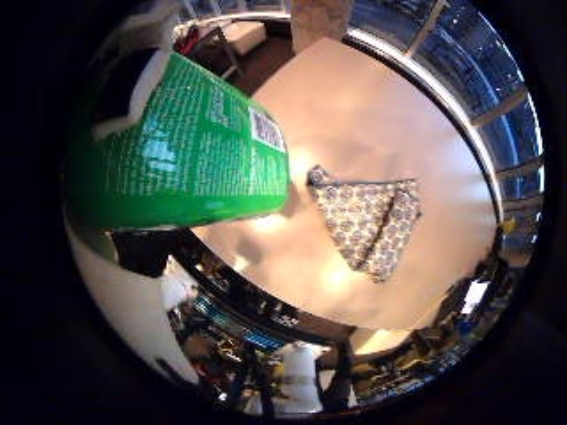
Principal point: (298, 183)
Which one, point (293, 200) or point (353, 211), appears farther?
point (293, 200)

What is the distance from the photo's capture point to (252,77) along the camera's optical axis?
123.7 centimetres

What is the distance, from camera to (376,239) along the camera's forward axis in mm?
288

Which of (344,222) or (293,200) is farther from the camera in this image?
(293,200)

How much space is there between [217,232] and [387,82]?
2.668ft

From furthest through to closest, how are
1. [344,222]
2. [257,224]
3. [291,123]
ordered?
[291,123] > [257,224] > [344,222]

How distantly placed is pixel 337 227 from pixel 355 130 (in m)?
0.280

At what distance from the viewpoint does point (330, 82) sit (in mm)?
398

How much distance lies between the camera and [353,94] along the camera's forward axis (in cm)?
39.1

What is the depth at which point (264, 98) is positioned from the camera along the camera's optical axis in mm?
387

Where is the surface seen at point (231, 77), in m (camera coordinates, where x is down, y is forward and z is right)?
(-1.179, 1.212, -0.840)

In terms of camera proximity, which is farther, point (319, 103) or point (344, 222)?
point (319, 103)

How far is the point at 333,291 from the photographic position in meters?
0.303

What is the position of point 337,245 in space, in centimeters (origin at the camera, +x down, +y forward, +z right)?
(17.2, 30.5, 8.8)

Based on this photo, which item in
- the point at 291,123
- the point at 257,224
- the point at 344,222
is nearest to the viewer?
the point at 344,222

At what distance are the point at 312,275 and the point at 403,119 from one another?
23.07 inches

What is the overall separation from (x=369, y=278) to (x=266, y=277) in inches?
11.88

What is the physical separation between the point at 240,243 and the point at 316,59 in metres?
0.698

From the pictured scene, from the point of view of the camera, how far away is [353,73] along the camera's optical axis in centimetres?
40.8

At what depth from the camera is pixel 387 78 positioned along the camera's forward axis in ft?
1.354

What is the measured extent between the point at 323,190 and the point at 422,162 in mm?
381

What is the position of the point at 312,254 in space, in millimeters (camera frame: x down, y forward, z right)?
(205, 321, 28)

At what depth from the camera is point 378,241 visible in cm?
27.9
